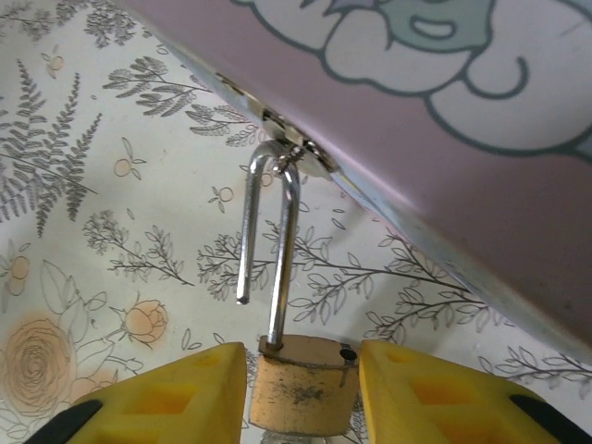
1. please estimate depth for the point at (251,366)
124 millimeters
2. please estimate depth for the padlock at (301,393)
93 millimeters
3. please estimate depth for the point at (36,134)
173 millimeters
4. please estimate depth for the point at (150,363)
135 millimeters
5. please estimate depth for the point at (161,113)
152 millimeters
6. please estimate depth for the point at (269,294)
126 millimeters
